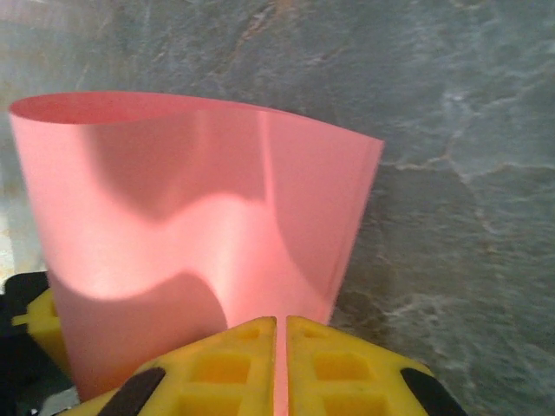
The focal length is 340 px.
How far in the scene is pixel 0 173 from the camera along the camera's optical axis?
19.29 inches

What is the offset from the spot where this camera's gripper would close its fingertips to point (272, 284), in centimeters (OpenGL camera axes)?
(-0.3, 1.3, -0.3)

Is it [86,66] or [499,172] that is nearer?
[499,172]

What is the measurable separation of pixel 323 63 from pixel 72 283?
85 mm

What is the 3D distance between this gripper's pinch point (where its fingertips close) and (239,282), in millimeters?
20

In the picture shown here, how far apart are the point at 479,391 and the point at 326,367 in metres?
0.03

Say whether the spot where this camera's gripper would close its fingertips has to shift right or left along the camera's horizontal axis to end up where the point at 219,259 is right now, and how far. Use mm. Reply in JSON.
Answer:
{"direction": "left", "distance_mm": 19}

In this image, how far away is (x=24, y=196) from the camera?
0.39 meters

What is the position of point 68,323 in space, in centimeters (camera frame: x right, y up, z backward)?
(-5.8, -3.3, -9.2)

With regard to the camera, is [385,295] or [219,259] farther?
[219,259]

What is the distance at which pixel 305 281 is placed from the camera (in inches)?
3.62

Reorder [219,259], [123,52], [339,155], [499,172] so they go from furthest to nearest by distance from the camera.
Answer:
[123,52] → [219,259] → [339,155] → [499,172]

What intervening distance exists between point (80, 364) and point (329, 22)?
11.4 centimetres

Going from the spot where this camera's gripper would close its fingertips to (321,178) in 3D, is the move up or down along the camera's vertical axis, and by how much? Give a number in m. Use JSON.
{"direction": "up", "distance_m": 0.042}

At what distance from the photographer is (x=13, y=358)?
0.358 feet

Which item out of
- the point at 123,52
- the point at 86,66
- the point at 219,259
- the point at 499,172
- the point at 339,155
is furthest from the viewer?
the point at 86,66

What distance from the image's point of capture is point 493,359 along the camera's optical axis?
0.216ft

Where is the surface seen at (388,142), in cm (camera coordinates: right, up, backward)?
(2.4, 1.4, -7.5)

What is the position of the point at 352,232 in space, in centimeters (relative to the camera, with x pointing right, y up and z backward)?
(1.8, -0.7, -8.4)

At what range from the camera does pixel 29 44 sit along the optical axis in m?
0.28

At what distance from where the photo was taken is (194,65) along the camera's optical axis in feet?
0.40

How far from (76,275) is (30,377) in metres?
0.06

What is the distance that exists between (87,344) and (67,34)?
20.2cm

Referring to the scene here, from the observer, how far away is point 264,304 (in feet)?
0.32

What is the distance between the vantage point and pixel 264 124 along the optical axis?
0.290ft

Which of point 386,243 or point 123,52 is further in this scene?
point 123,52
